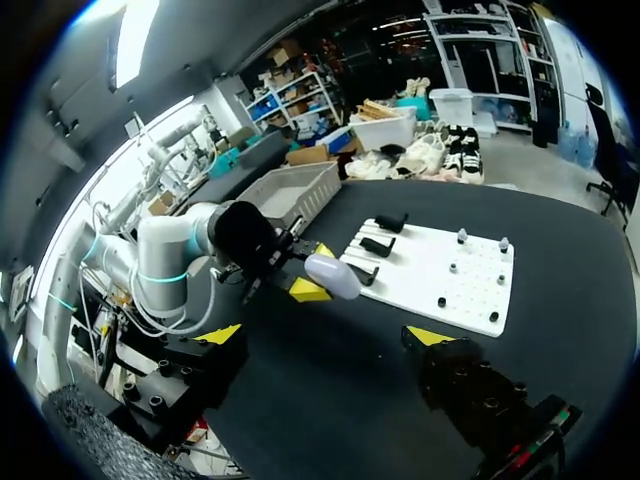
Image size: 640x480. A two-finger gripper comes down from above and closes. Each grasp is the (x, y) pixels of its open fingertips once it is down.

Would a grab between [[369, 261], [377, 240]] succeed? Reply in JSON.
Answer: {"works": true}

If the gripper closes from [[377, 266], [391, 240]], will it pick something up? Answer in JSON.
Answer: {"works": true}

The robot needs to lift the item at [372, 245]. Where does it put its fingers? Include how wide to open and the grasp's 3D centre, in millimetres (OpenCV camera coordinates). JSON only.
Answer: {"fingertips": [[368, 264], [383, 238]], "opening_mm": 60, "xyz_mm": [90, 0, 360]}

